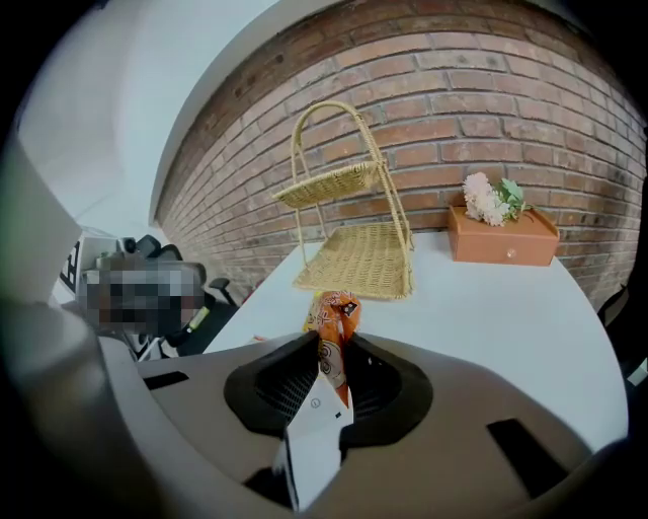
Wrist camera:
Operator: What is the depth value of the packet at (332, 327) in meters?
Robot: 0.095 metres
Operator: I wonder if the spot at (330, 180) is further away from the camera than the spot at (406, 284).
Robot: no
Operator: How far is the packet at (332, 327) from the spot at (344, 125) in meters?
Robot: 0.453 metres
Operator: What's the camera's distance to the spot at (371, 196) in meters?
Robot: 0.413 metres
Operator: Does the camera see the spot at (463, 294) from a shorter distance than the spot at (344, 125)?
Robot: yes
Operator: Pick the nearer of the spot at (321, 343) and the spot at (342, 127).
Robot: the spot at (321, 343)
